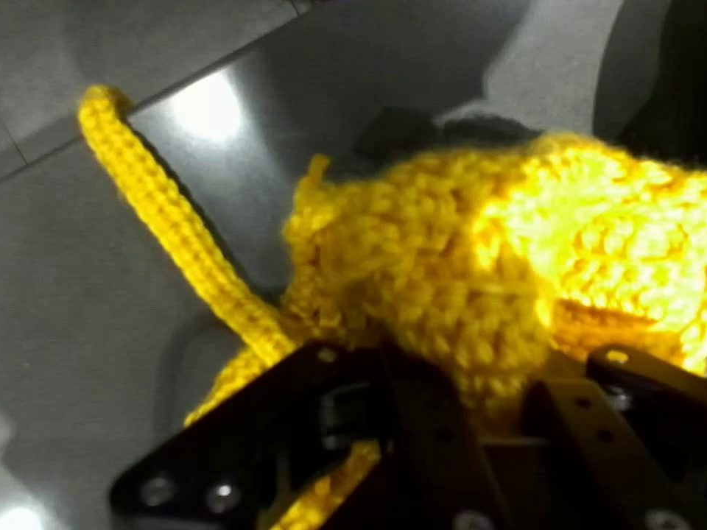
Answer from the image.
Pick the nearer of the surface at 66,376 and the yellow cloth at 456,258. Use a full sentence.
Answer:
Looking at the surface at 66,376 and the yellow cloth at 456,258, the camera sits closer to the yellow cloth at 456,258.
Does the surface at 492,493 appear deeper in the image than the surface at 352,268?
Answer:
no
distance camera the surface at 545,90
Use a full sentence.
Answer:
The surface at 545,90 lies at roughly 17.6 centimetres from the camera.
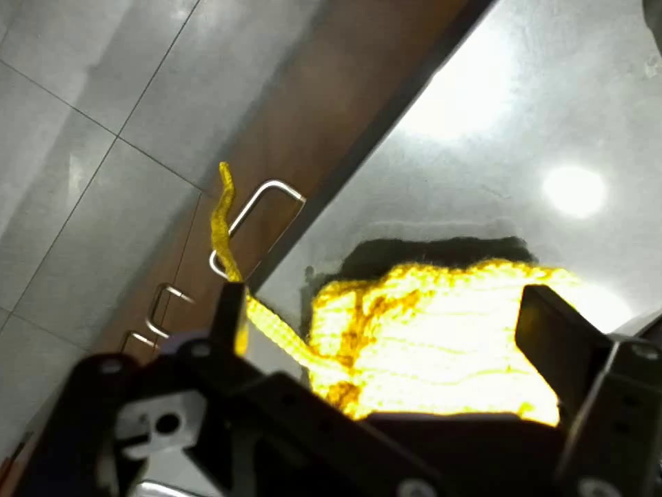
Pick the nearer of the surface at 27,166 and the folded yellow knit cloth at 432,346. Use a full sentence.
Answer:
Looking at the surface at 27,166 and the folded yellow knit cloth at 432,346, the camera sits closer to the folded yellow knit cloth at 432,346.
Does the surface at 47,76 appear deeper in the image than the surface at 1,255?
Answer:
no
distance camera the surface at 530,204
Use a full sentence.
Answer:
The surface at 530,204 lies at roughly 33.9 centimetres from the camera.
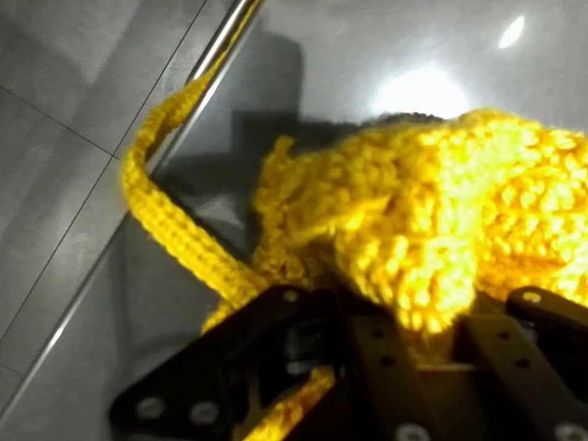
Pick the nearer of the surface at 364,252 and the surface at 302,82. Use a full sentence.
Answer:
Looking at the surface at 364,252 and the surface at 302,82, the camera sits closer to the surface at 364,252.
Does the cloth at 410,202 appear deeper in the image than the surface at 334,141?
Answer:
no
distance camera the surface at 118,84
Use a full sentence.
Answer:
The surface at 118,84 lies at roughly 101.8 centimetres from the camera.
